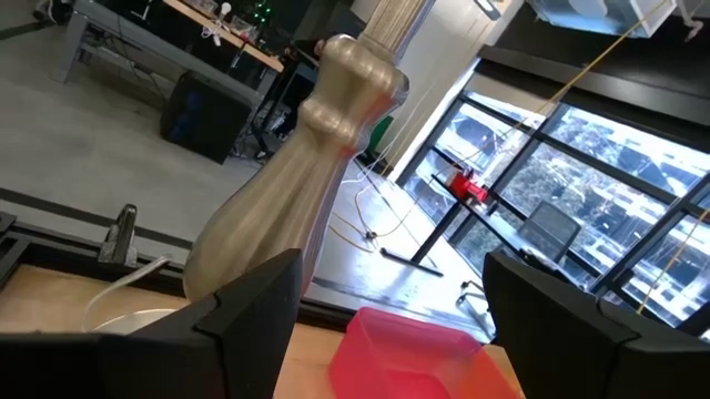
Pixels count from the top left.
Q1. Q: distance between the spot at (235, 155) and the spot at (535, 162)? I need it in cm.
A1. 315

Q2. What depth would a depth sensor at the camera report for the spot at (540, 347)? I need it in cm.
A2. 8

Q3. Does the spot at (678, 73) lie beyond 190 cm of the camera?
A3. yep

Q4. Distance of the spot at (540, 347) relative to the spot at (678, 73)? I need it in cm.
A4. 414

